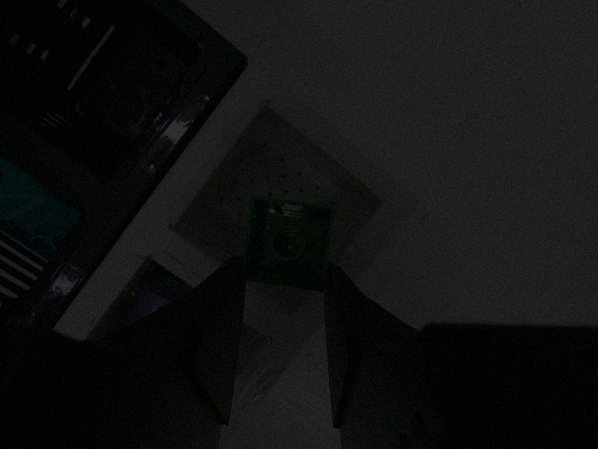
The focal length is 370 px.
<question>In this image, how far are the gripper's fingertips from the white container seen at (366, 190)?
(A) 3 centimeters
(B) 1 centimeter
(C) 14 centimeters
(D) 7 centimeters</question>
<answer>D</answer>
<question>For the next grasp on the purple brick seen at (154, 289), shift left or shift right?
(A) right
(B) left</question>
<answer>B</answer>
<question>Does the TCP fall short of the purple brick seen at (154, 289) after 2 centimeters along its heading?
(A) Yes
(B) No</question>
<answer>A</answer>
